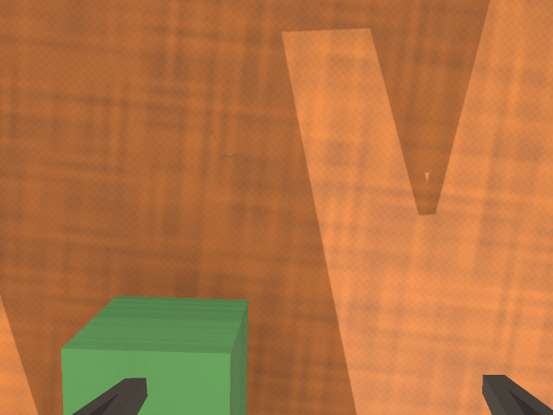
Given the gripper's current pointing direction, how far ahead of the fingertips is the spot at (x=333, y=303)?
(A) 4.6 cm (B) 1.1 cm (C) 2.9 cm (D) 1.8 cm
(A)
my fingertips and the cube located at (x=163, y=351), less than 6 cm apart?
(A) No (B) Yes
(B)
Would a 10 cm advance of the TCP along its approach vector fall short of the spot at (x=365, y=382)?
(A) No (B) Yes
(A)
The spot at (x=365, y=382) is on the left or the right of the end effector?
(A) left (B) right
(B)
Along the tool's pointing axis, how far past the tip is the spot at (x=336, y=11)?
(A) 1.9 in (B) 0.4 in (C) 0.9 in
(A)
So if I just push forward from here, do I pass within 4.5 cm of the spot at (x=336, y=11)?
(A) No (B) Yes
(A)
